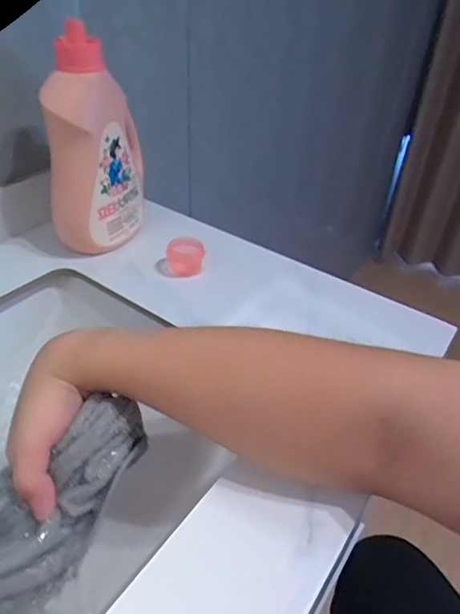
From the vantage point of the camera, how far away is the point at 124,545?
15.16 inches

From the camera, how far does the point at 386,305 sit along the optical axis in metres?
0.505

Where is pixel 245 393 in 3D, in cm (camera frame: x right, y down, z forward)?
(1.0, 5.6, 29.8)

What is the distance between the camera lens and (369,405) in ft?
0.923

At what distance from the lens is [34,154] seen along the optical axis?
1.818ft

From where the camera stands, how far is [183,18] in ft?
2.242

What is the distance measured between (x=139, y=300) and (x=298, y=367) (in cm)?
23.6

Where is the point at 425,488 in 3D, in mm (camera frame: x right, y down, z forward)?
(112, 104, 265)

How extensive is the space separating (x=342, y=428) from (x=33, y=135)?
1.589 ft

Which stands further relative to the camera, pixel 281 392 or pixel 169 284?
pixel 169 284

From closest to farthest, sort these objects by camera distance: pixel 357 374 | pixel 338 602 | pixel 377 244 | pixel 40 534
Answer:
pixel 357 374 < pixel 40 534 < pixel 338 602 < pixel 377 244

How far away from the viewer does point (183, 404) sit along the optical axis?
319 millimetres

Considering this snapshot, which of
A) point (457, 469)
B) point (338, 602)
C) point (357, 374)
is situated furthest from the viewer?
point (338, 602)

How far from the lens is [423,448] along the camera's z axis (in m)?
0.266

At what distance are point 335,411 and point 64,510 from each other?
0.203 m

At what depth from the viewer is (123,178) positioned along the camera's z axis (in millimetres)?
528

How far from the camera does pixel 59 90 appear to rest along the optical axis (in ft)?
1.456

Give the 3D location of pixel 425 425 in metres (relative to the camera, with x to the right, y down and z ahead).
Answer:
(0.113, 0.068, 0.267)

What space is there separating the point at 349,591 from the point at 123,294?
0.516 metres

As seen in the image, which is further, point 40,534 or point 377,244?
point 377,244

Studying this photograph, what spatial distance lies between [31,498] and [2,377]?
0.754 feet

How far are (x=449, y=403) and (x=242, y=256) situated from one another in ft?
1.057

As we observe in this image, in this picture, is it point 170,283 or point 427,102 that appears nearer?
point 170,283
